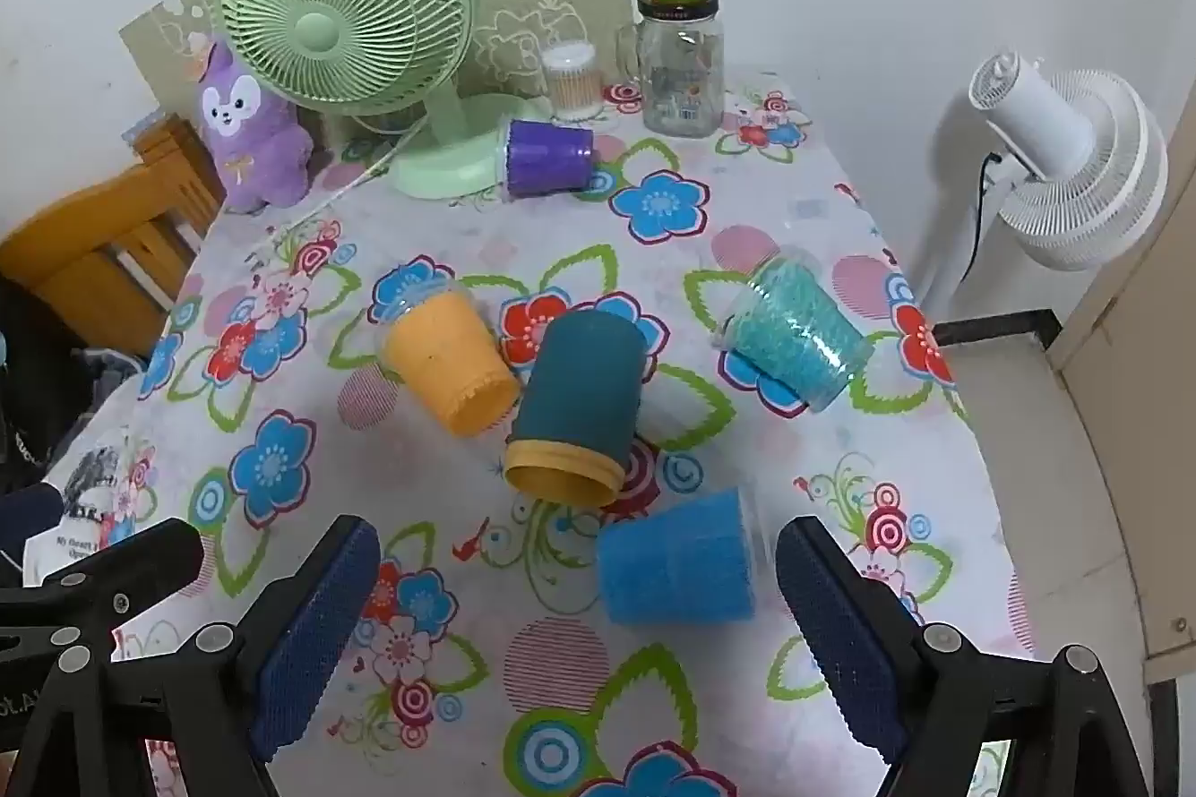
| farther one between the cotton swab tub and the blue cup at pixel (675, 559) | The cotton swab tub |
| width (the purple cup at pixel (550, 156)) | 0.074 meters |
| the orange cup at pixel (451, 371) grasp width | 0.061 meters |
| the turquoise glitter cup at pixel (796, 335)–the orange cup at pixel (451, 371) distance | 0.201 meters |
| max dimension of the orange cup at pixel (451, 371) | 0.091 meters |
| distance the purple cup at pixel (550, 156) to the blue cup at pixel (675, 559) | 0.336 meters |
